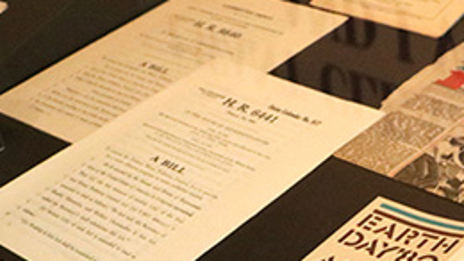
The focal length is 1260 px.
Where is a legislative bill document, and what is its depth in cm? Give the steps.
Pixel: (165, 181)
Opposite edges: (11, 249), (364, 106)
Apparent span = √((364 - 11)² + (249 - 106)²) = 381 px
Real span ≈ 29.8 cm
Depth = focal length × real span / apparent span = 1260 × 29.8 / 381 = 98.6 cm
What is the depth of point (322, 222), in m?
0.94
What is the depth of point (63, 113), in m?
1.06
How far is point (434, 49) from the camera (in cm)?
110.0
